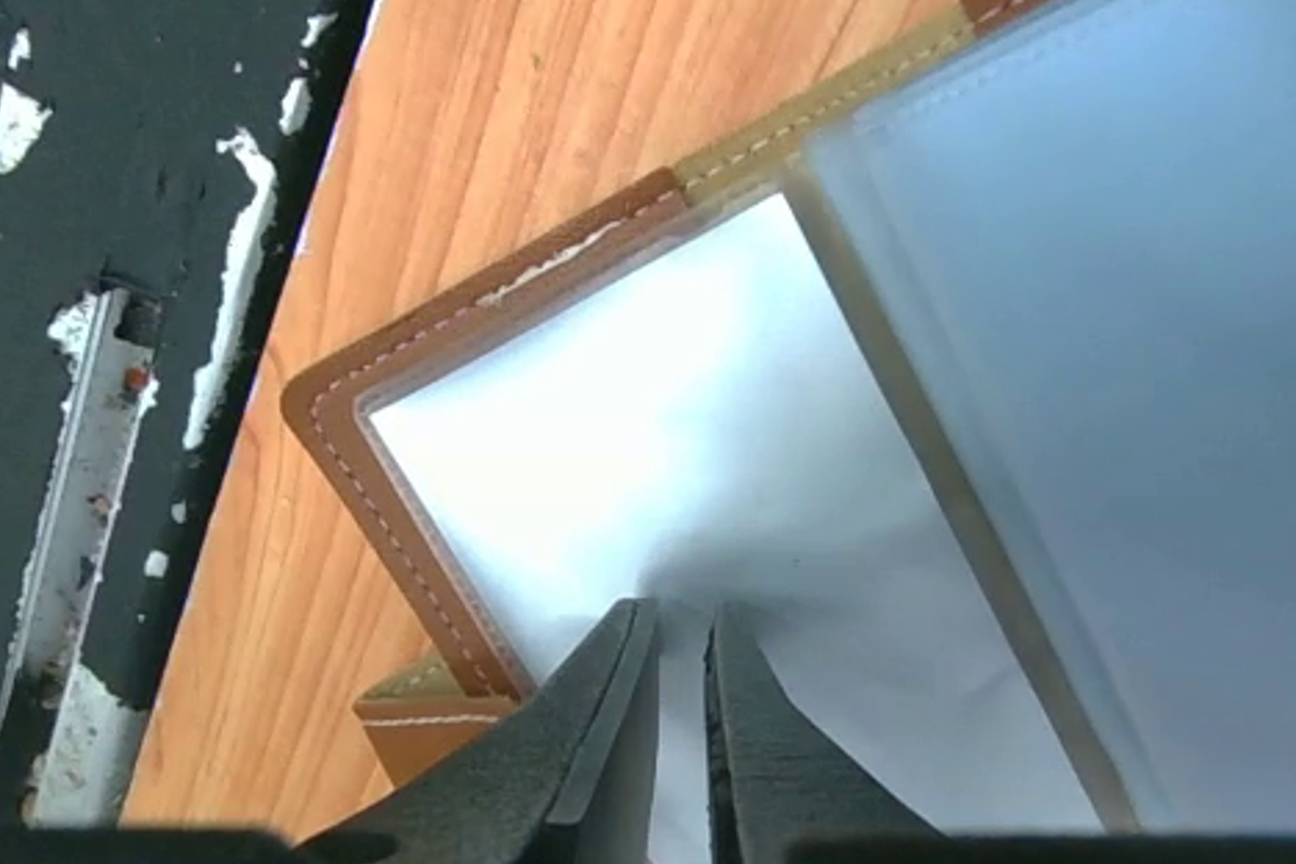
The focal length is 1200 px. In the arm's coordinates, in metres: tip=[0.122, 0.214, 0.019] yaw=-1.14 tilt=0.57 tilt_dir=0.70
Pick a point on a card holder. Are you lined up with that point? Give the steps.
Card holder: at (1250, 342)
Spot straight below the gripper: (690, 598)
Error right in the picture ≈ 0.065 m
Error up in the picture ≈ 0.037 m
Picture right, in the arm's axes = (cos(yaw), sin(yaw)) = (cos(-1.14), sin(-1.14)) = (0.418, -0.909)
Picture up, in the arm's axes = (-sin(yaw), cos(yaw)) = (0.909, 0.418)
Move = error right * picture right + error up * picture up = 0.065 * (0.418, -0.909) + 0.037 * (0.909, 0.418) = (0.061, -0.044) m
Goal = tip + move = (0.122, 0.214) + (0.061, -0.044) = (0.183, 0.170) m
Length of the move = sqrt(0.061^2 + (-0.044)^2) = 0.075 m
Lined up (within 0.02 m)? 0.075 >= 0.02, so no
